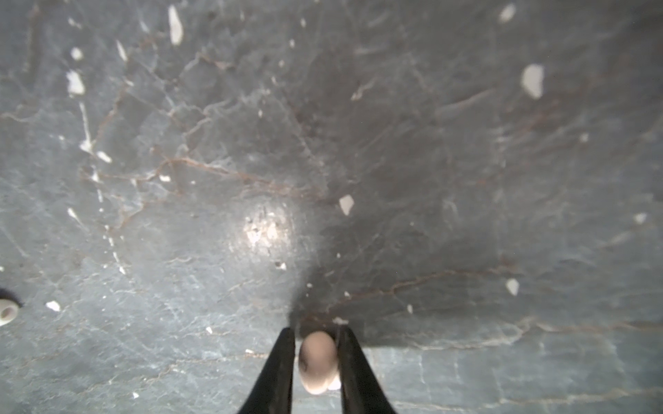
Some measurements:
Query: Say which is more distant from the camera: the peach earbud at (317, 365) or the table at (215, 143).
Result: peach earbud
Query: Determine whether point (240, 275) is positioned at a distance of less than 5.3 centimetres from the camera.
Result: No.
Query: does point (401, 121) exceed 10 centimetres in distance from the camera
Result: No.
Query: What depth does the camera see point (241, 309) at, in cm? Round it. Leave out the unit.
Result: 10
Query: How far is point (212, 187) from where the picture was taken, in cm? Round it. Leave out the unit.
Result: 8
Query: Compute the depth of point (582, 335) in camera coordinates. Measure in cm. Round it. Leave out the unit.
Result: 8
